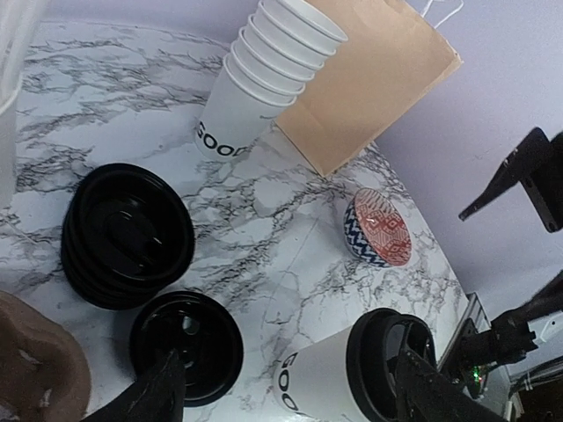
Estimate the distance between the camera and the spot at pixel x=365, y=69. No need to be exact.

35 cm

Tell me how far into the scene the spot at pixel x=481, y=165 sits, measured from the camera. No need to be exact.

57 cm

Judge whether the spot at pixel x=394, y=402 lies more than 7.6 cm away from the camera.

Yes

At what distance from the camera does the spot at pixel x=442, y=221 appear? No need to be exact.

66 cm

